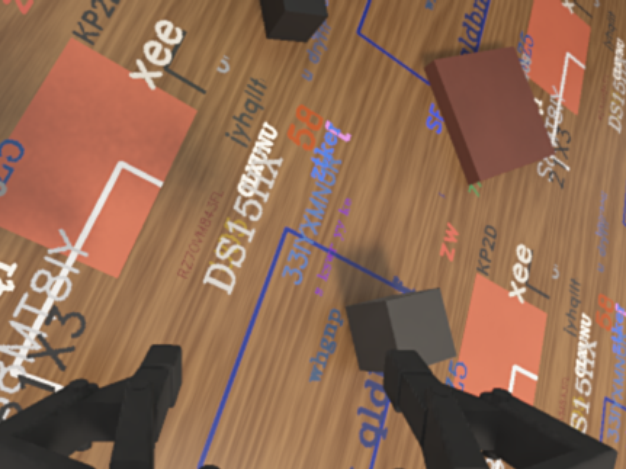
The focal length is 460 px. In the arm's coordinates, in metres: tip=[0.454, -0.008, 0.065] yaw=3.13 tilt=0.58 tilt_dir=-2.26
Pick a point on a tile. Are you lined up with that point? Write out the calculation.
Tile: at (488, 112)
Where the gripper would land: (205, 360)
Gap right in the image ≈ 0.190 m
Gap up in the image ≈ 0.170 m
Image right, in the arm's axes = (cos(yaw), sin(yaw)) = (cos(3.13), sin(3.13)) = (-1.000, 0.012)
Image up, in the arm's axes = (-sin(yaw), cos(yaw)) = (-0.012, -1.000)
Move = gap right × image right + gap up × image up = 0.190 × (-1.000, 0.012) + 0.170 × (-0.012, -1.000) = (-0.192, -0.168) m
New position = tip + move = (0.454, -0.008) + (-0.192, -0.168) = (0.262, -0.176) m
Distance to move = √((-0.192)² + (-0.168)²) = 0.255 m
Lined up (within 0.02 m)? 0.255 ≥ 0.02, so no
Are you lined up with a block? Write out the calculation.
Block: at (400, 328)
Where the gripper would land: (205, 360)
Gap right in the image ≈ 0.087 m
Gap up in the image ≈ 0.018 m
Image right, in the arm's axes = (cos(yaw), sin(yaw)) = (cos(3.13), sin(3.13)) = (-1.000, 0.012)
Image up, in the arm's axes = (-sin(yaw), cos(yaw)) = (-0.012, -1.000)
Move = gap right × image right + gap up × image up = 0.087 × (-1.000, 0.012) + 0.018 × (-0.012, -1.000) = (-0.087, -0.017) m
New position = tip + move = (0.454, -0.008) + (-0.087, -0.017) = (0.367, -0.025) m
Distance to move = √((-0.087)² + (-0.017)²) = 0.089 m
Lined up (within 0.02 m)? 0.089 ≥ 0.02, so no
